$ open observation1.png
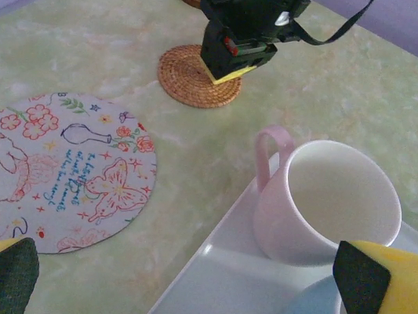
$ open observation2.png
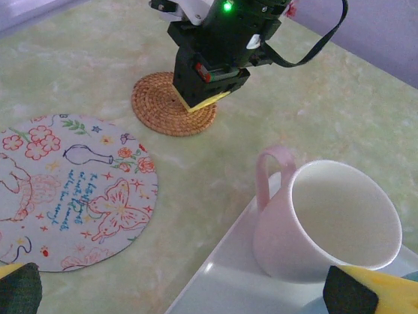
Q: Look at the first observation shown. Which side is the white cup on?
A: right
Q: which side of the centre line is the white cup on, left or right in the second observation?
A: right
